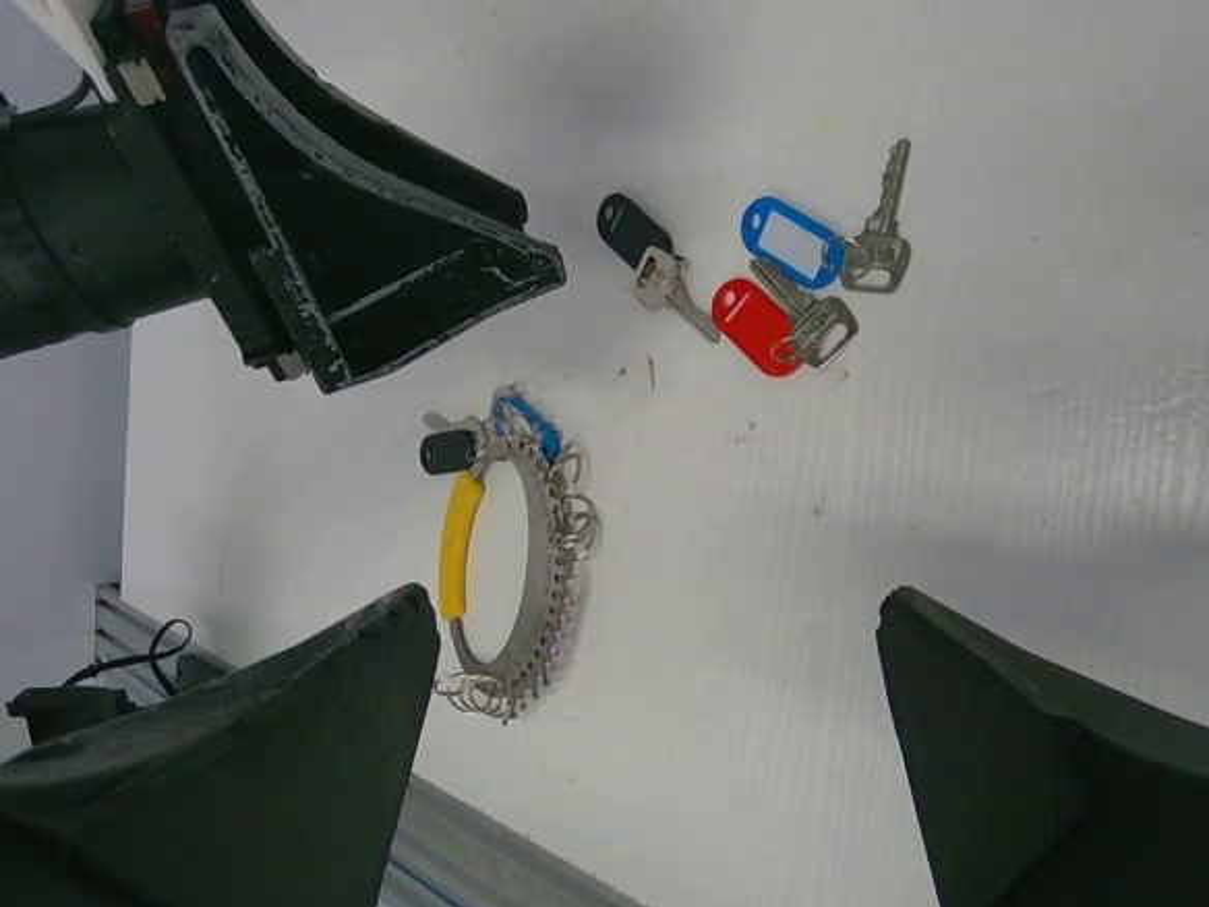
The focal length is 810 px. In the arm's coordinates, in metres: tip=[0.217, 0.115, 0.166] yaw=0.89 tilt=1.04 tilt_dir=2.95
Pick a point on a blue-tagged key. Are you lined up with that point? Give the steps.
Blue-tagged key: at (779, 232)
Spot straight below the gripper: (945, 551)
Offset right in the image: about -0.063 m
Offset up in the image: about 0.118 m
Image right, in the arm's axes = (cos(yaw), sin(yaw)) = (cos(0.89), sin(0.89)) = (0.629, 0.777)
Image up, in the arm's axes = (-sin(yaw), cos(yaw)) = (-0.777, 0.629)
Move = offset right * image right + offset up * image up = -0.063 * (0.629, 0.777) + 0.118 * (-0.777, 0.629) = (-0.131, 0.025) m
Goal = tip + move = (0.217, 0.115) + (-0.131, 0.025) = (0.086, 0.140) m
Distance to move = sqrt((-0.131)^2 + 0.025^2) = 0.133 m
Lined up (within 0.02 m)? 0.133 >= 0.02, so no
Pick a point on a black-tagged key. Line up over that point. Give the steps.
Black-tagged key: at (628, 228)
Spot straight below the gripper: (945, 551)
Offset right in the image: about -0.138 m
Offset up in the image: about 0.134 m
Image right, in the arm's axes = (cos(yaw), sin(yaw)) = (cos(0.89), sin(0.89)) = (0.629, 0.777)
Image up, in the arm's axes = (-sin(yaw), cos(yaw)) = (-0.777, 0.629)
Move = offset right * image right + offset up * image up = -0.138 * (0.629, 0.777) + 0.134 * (-0.777, 0.629) = (-0.191, -0.023) m
Goal = tip + move = (0.217, 0.115) + (-0.191, -0.023) = (0.026, 0.092) m
Distance to move = sqrt((-0.191)^2 + (-0.023)^2) = 0.192 m
Lined up already (within 0.02 m)? 0.192 >= 0.02, so no
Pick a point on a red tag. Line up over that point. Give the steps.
Red tag: at (748, 315)
Spot straight below the gripper: (945, 551)
Offset right in the image: about -0.076 m
Offset up in the image: about 0.088 m
Image right, in the arm's axes = (cos(yaw), sin(yaw)) = (cos(0.89), sin(0.89)) = (0.629, 0.777)
Image up, in the arm's axes = (-sin(yaw), cos(yaw)) = (-0.777, 0.629)
Move = offset right * image right + offset up * image up = -0.076 * (0.629, 0.777) + 0.088 * (-0.777, 0.629) = (-0.116, -0.004) m
Goal = tip + move = (0.217, 0.115) + (-0.116, -0.004) = (0.101, 0.111) m
Distance to move = sqrt((-0.116)^2 + (-0.004)^2) = 0.116 m
Lined up already (within 0.02 m)? 0.116 >= 0.02, so no
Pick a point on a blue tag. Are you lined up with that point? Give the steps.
Blue tag: at (508, 398)
Spot straight below the gripper: (945, 551)
Offset right in the image: about -0.214 m
Offset up in the image: about 0.064 m
Image right, in the arm's axes = (cos(yaw), sin(yaw)) = (cos(0.89), sin(0.89)) = (0.629, 0.777)
Image up, in the arm's axes = (-sin(yaw), cos(yaw)) = (-0.777, 0.629)
Move = offset right * image right + offset up * image up = -0.214 * (0.629, 0.777) + 0.064 * (-0.777, 0.629) = (-0.184, -0.126) m
Goal = tip + move = (0.217, 0.115) + (-0.184, -0.126) = (0.033, -0.011) m
Distance to move = sqrt((-0.184)^2 + (-0.126)^2) = 0.223 m
Lined up (within 0.02 m)? 0.223 >= 0.02, so no
